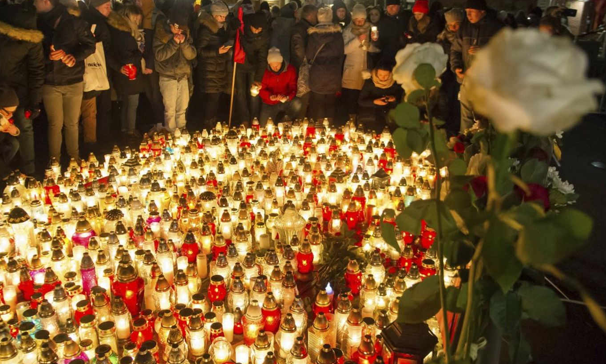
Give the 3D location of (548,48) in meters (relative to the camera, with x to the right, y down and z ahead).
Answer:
(0.33, -0.18, 0.64)

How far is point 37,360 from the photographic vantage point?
1933mm

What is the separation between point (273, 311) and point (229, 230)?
3.41 feet

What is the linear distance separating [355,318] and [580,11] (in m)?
11.8

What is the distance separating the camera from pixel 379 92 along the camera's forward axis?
21.0 ft

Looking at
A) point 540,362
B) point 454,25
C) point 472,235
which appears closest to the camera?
point 472,235

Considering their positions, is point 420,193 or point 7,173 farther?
point 7,173

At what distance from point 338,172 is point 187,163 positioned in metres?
1.49

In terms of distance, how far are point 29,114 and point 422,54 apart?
4862mm

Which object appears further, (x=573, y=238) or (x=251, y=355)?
(x=251, y=355)

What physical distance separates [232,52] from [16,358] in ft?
16.8

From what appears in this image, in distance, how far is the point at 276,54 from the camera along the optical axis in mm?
5842

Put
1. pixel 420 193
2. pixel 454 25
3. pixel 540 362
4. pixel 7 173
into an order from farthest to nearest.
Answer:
pixel 454 25
pixel 7 173
pixel 420 193
pixel 540 362

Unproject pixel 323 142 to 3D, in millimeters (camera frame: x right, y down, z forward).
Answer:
(217, -414, 4886)

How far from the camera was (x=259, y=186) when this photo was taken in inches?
146

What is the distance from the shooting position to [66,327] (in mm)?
2151

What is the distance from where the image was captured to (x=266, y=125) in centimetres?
590

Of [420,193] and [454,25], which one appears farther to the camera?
[454,25]

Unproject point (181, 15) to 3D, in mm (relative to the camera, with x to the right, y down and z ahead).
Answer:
(-1509, -2059, 5718)

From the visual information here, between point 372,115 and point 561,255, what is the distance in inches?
235

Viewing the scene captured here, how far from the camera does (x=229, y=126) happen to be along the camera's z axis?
6521 millimetres

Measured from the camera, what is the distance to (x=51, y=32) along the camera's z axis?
192 inches

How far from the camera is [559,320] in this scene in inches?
40.5
